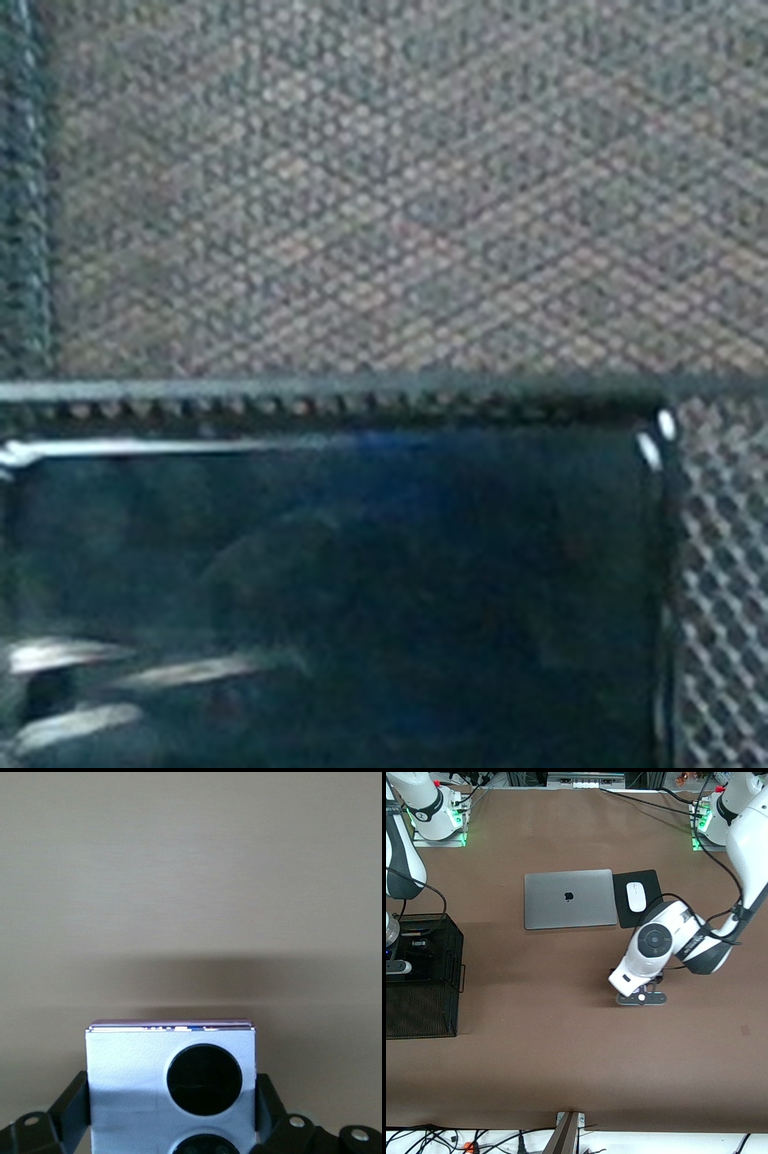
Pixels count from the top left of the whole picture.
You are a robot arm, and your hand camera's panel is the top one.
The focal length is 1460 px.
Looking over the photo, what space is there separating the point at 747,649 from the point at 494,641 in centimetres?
14.4

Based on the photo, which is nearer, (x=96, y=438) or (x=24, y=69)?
(x=96, y=438)

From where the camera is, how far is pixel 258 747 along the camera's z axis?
6.13 inches

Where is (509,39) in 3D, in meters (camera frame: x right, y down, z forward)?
(0.024, -0.065, 0.281)

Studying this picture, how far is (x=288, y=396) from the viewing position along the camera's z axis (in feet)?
0.45

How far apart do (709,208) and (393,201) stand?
0.06m

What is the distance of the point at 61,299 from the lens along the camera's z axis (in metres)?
0.29

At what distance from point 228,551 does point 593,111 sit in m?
0.16

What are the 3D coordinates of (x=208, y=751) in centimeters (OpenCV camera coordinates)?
(-1.9, 4.0, 15.6)

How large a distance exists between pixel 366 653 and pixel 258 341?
0.14 meters

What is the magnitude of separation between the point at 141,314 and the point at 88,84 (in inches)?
1.77

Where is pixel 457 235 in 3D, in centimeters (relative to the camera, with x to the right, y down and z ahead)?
(1.4, -2.9, 28.4)

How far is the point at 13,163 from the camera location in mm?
280

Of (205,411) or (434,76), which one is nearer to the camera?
(205,411)

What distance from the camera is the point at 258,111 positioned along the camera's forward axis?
0.28m

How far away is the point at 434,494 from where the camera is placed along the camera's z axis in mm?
151

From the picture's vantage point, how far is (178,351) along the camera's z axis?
0.29m

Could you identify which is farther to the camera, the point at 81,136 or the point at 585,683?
the point at 81,136

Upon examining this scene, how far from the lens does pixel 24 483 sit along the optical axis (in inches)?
6.00

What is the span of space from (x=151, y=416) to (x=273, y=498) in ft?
0.05

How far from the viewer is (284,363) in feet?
0.94
